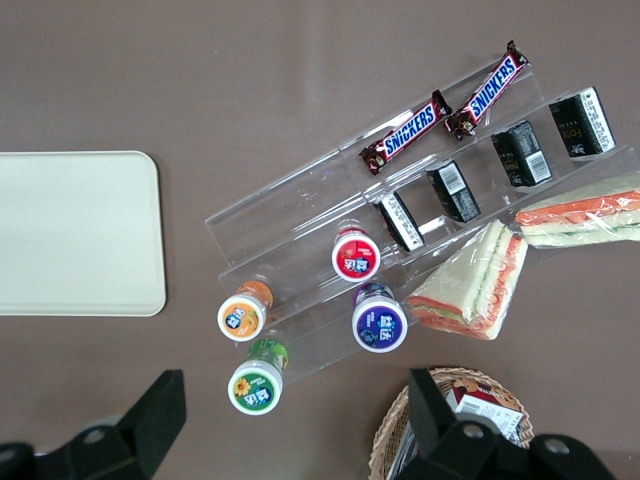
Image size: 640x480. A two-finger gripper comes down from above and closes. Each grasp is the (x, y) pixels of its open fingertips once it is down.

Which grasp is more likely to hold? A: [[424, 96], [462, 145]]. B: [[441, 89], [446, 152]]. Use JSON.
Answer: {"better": "A", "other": "slips"}

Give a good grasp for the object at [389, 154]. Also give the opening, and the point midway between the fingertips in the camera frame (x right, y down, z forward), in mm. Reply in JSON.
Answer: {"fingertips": [[426, 93], [459, 145]], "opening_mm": 90, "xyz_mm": [173, -176, 558]}

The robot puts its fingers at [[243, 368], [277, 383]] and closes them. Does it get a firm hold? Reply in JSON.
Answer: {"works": false, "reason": "too_narrow"}

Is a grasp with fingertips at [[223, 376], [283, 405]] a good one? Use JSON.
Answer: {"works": true}

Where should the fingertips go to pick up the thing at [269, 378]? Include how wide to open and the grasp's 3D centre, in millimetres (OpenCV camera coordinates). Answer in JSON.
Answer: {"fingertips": [[228, 364], [291, 390]], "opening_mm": 76, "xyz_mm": [-72, 153, 430]}

